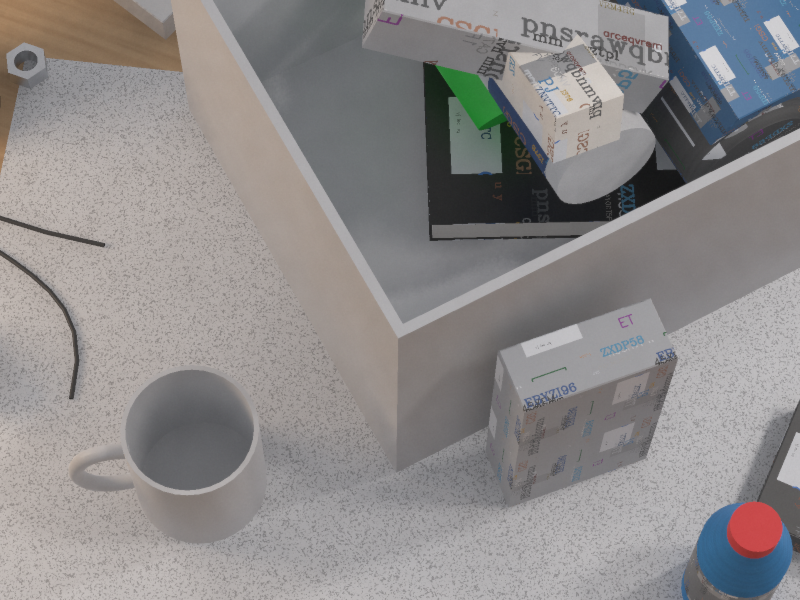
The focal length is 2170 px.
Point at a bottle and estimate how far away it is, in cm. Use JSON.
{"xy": [738, 555], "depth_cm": 125.3}
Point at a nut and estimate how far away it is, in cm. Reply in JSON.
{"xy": [23, 56], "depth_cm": 150.2}
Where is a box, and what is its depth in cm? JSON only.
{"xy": [578, 401], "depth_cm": 124.1}
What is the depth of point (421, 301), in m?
1.432
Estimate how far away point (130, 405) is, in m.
1.304
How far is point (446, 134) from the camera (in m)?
1.455
